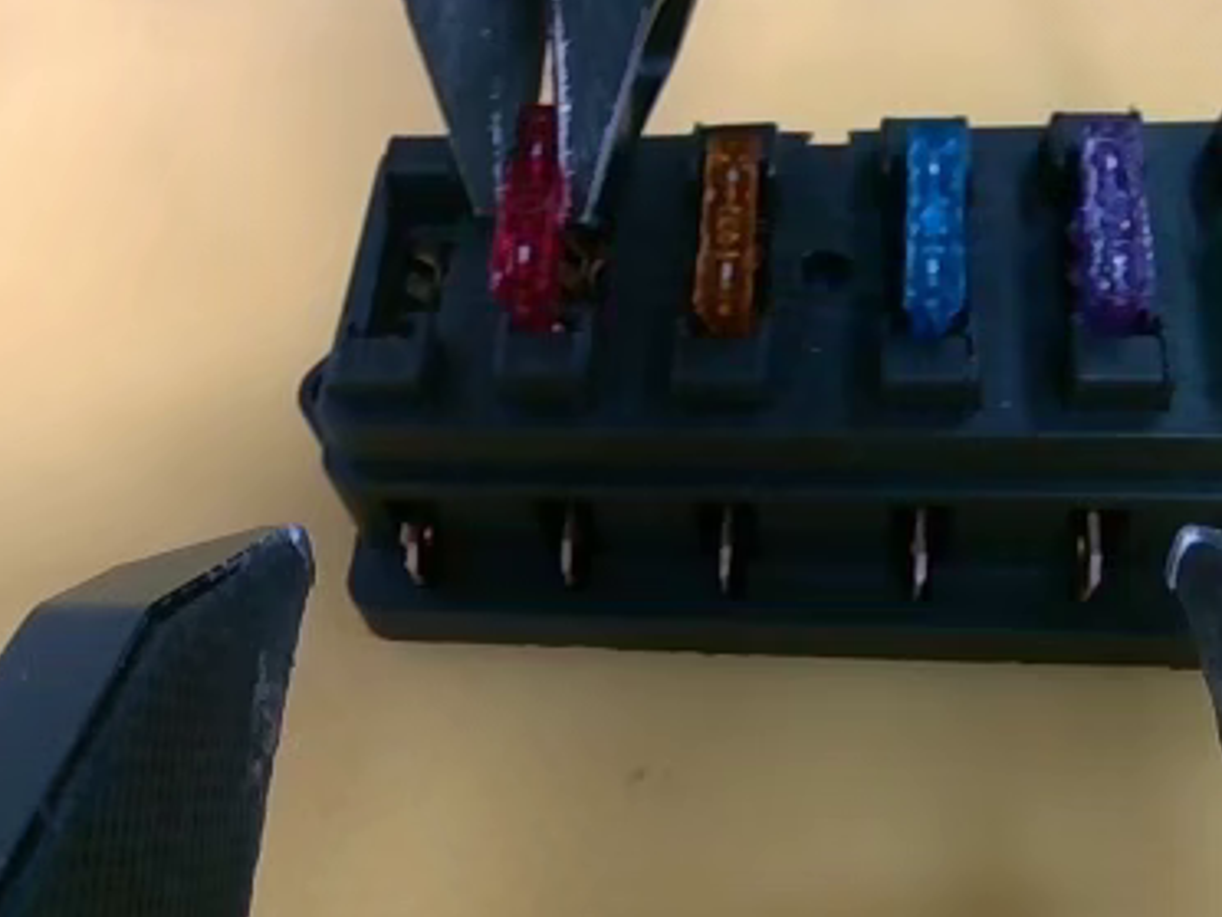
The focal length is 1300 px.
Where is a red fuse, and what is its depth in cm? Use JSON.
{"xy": [527, 271], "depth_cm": 11.3}
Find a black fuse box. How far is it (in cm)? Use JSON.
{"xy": [832, 484], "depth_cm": 11.8}
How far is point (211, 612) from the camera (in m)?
0.081
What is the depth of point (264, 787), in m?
0.090
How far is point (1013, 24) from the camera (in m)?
0.170
